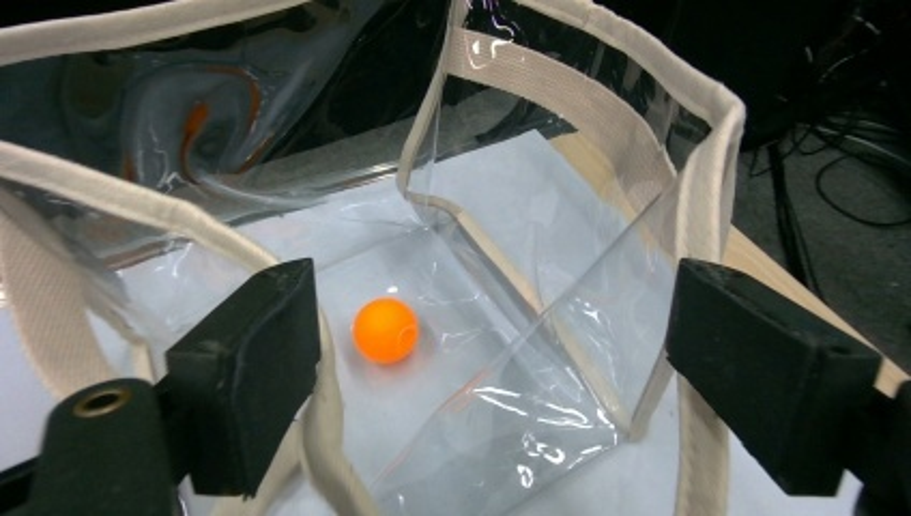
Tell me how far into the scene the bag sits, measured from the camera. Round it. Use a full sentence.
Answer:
The distance from the camera to the bag is 42 centimeters.
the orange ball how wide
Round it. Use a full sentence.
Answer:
The physical width of the orange ball comes out to 4 centimeters.
